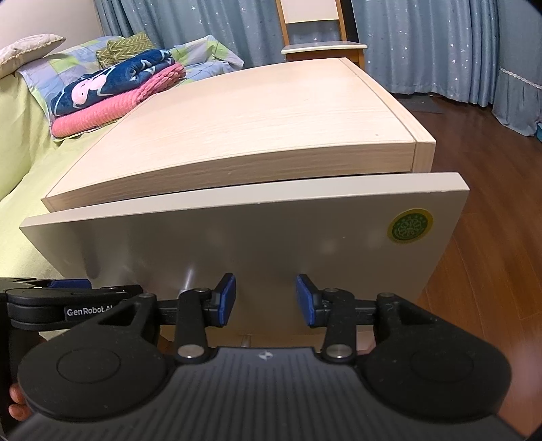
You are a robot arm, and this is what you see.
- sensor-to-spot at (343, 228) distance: 0.109 m.
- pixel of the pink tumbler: Not visible.
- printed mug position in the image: Not in view.
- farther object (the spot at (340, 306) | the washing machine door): Not in the image.
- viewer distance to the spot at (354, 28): 1.089 m.
